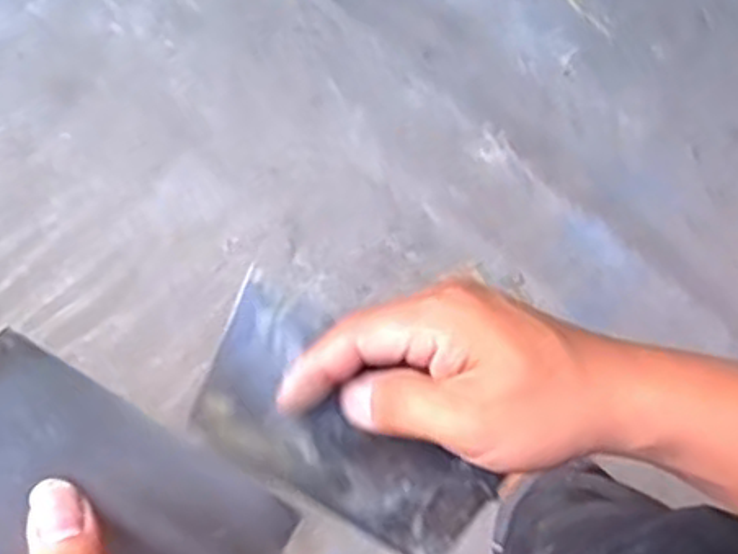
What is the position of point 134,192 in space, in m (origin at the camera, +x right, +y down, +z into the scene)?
(-0.368, -0.133, 1.452)

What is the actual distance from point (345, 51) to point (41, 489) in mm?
1296

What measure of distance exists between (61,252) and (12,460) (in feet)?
3.96

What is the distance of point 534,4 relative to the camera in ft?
5.32

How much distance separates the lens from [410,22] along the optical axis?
1549 mm

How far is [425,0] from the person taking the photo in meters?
1.57

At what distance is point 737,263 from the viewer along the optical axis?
57.90 inches

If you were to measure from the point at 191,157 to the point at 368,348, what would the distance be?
1162 mm

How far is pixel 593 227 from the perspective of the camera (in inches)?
57.04

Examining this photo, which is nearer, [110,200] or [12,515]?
[12,515]

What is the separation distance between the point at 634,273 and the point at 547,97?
33.0 cm

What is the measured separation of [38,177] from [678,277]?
3.327 ft

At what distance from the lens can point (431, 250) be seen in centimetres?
140.8

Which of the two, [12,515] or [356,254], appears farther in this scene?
[356,254]

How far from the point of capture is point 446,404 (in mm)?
345

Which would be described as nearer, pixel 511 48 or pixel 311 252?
pixel 311 252

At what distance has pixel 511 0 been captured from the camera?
1.62 metres

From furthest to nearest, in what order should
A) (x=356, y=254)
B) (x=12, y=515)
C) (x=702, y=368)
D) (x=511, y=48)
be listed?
(x=511, y=48), (x=356, y=254), (x=702, y=368), (x=12, y=515)

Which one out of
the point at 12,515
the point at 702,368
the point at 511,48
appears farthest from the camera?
the point at 511,48

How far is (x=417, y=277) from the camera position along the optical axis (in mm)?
1385

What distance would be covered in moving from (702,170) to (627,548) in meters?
0.98

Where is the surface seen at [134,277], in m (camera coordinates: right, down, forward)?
(-0.360, 0.000, 1.420)

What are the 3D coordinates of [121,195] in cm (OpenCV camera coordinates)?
(-38.9, -12.8, 145.2)
